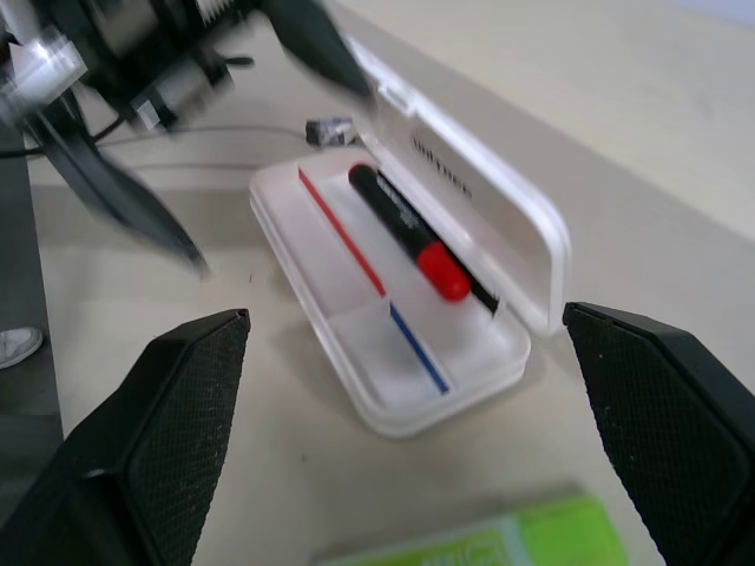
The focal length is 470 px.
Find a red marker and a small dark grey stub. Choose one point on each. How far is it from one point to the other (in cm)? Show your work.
Red marker: pixel (417, 238), depth ≈ 25.5 cm
Small dark grey stub: pixel (330, 129), depth ≈ 34.0 cm
Gap in the image plane ≈ 10.4 cm
Depth gap = 34.0 - 25.5 = 8.5 cm
Total distance = √(gap in the image plane² + depth gap²) = √(10.4² + 8.5²) = 13.4 cm
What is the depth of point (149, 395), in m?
0.06
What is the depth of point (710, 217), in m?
0.29
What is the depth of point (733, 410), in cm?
5.9
